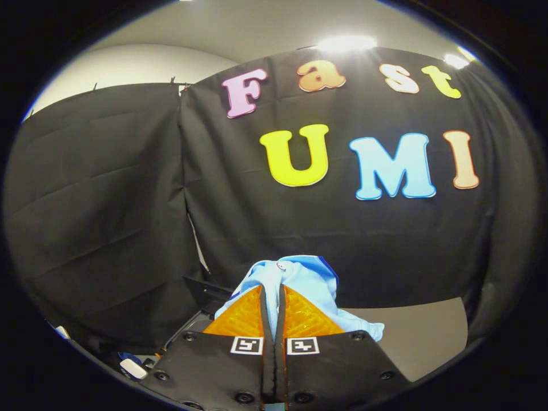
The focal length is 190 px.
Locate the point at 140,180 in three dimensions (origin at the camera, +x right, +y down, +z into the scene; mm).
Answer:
(-713, -164, 804)

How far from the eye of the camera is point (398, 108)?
0.564 m

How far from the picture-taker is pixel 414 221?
65.1 centimetres

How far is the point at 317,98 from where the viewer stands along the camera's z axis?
71.7 cm

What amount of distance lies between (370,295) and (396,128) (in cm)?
94.5

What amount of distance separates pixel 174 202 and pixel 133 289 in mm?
637

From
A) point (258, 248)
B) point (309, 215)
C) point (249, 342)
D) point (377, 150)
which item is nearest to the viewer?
point (249, 342)

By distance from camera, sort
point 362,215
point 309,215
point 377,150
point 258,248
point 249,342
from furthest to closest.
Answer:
point 258,248 > point 309,215 > point 362,215 > point 377,150 > point 249,342

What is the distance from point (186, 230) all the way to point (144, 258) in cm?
32.1

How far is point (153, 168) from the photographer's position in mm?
870

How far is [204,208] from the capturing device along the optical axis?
1003 mm

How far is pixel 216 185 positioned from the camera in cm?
96.8

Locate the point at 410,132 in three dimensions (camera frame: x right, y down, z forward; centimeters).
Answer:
(57.1, -36.2, 57.2)

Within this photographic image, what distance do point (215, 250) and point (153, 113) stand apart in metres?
1.047

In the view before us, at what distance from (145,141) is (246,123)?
0.588 m

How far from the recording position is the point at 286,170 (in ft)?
2.867

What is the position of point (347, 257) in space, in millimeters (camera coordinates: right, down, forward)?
(358, 288, 823)

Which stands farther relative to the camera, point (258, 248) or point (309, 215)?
point (258, 248)

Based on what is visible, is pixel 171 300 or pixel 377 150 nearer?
pixel 377 150

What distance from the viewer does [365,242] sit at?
774mm

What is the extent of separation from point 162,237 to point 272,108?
3.151 feet

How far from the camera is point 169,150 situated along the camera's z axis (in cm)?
94.7

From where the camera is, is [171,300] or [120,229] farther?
[171,300]
